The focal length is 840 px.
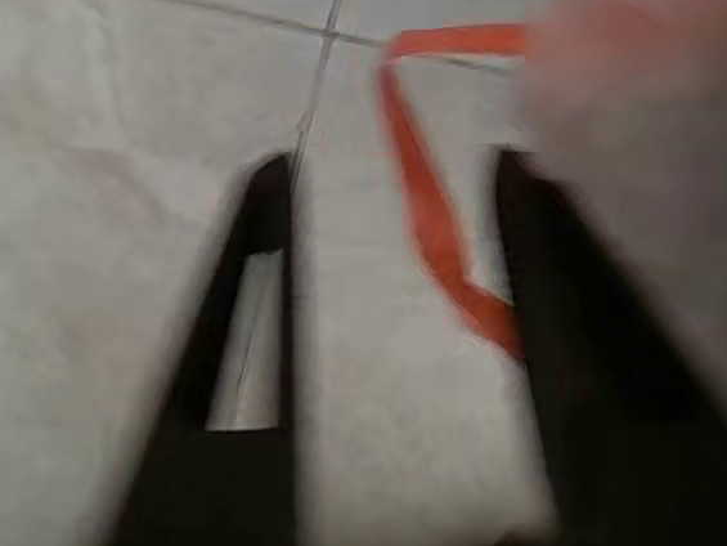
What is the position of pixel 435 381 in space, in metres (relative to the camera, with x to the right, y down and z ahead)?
(0.040, 0.063, 0.500)

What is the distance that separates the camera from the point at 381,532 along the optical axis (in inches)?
22.62

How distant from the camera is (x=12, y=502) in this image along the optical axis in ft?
1.76

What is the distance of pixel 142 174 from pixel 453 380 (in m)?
0.22

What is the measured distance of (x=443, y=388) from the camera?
0.50 meters

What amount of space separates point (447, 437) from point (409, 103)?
0.24 m

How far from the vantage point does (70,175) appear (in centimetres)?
38.5

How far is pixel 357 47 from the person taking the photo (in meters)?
0.35

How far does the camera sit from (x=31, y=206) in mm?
393

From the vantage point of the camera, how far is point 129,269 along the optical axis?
426mm

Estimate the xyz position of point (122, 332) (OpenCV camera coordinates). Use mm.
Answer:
(-132, 32, 454)

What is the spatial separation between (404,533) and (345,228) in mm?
252

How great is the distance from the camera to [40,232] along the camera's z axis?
40.4 centimetres

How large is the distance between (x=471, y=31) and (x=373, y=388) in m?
0.23

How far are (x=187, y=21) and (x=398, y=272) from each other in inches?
6.74

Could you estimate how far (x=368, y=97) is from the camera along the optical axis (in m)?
0.37

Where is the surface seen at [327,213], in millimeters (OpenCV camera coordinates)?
(-19, -30, 412)
